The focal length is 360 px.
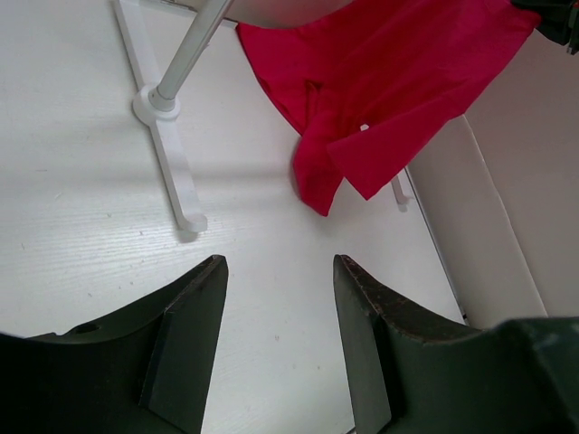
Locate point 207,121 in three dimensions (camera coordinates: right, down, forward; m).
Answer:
(-0.129, -0.153, 0.539)

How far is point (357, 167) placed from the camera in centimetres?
53.3

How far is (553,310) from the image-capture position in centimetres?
68.7

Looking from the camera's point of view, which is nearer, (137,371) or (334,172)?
(137,371)

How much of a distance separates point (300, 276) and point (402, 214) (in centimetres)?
32.3

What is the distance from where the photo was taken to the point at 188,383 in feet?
0.314

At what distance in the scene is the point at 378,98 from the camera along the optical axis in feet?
1.963

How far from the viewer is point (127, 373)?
0.061 m

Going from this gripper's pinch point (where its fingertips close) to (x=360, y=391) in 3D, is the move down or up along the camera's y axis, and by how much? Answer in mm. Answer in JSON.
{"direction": "down", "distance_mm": 29}

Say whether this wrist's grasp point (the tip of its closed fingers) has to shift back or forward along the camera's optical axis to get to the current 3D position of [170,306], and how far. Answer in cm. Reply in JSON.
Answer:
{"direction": "back", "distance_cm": 6.1}

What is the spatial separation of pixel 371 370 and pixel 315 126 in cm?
61.7

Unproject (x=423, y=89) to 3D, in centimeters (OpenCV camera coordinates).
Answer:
(20.1, -20.2, 53.7)

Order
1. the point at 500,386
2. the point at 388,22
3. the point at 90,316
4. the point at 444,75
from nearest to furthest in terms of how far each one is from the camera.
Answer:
the point at 500,386 < the point at 90,316 < the point at 444,75 < the point at 388,22

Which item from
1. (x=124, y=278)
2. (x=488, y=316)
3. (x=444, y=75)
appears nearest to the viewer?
(x=124, y=278)

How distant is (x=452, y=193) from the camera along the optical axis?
810mm

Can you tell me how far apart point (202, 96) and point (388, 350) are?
0.554 meters

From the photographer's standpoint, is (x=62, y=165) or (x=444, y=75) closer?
(x=62, y=165)

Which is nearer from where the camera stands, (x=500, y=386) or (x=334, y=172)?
(x=500, y=386)

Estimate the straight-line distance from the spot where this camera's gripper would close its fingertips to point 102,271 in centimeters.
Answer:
31.6

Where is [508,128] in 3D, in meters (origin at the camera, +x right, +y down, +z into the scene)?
(0.438, -0.188, 0.708)

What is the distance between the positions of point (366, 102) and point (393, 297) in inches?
23.22

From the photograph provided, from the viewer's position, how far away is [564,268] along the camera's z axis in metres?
0.664

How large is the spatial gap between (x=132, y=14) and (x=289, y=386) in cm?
56.3

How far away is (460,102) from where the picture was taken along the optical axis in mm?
479

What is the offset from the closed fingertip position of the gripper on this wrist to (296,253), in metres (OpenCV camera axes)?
(0.012, 0.033, 0.407)

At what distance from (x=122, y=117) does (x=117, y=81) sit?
0.056 m

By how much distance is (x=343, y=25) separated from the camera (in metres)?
0.708
